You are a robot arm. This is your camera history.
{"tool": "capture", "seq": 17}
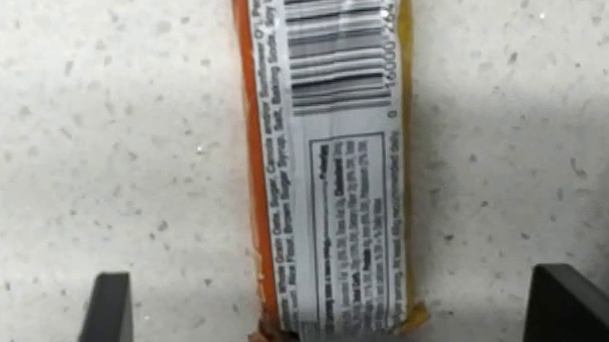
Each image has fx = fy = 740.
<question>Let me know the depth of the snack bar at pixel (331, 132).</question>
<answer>Roughly 7.1 in</answer>
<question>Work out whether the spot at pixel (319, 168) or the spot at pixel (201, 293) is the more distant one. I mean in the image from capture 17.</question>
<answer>The spot at pixel (201, 293)</answer>
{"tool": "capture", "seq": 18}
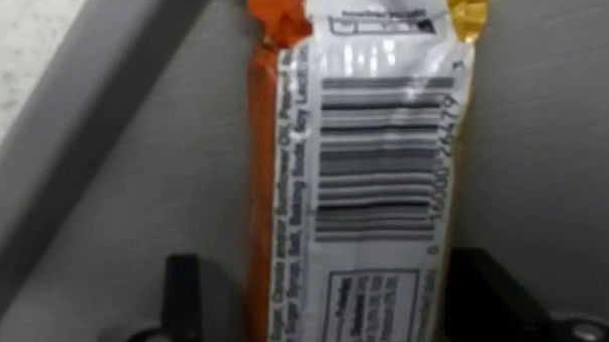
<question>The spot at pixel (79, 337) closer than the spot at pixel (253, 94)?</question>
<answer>No</answer>
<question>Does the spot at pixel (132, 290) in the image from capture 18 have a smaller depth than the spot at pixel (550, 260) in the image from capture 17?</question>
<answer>Yes</answer>
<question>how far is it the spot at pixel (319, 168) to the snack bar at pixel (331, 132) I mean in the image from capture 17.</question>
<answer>Roughly 0.4 in</answer>
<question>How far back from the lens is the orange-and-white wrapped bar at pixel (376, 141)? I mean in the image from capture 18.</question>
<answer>Roughly 5.7 in</answer>
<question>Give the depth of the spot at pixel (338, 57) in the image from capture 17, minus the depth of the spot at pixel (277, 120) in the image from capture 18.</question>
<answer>1.4 in</answer>
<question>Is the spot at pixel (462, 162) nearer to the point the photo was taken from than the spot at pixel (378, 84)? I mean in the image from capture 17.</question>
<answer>No</answer>
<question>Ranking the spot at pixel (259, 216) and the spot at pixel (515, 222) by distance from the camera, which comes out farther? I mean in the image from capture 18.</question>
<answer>The spot at pixel (515, 222)</answer>
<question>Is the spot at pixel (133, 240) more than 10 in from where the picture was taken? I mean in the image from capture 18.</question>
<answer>No</answer>
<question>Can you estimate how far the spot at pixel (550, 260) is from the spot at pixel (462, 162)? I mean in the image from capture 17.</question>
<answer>Roughly 1.6 in</answer>
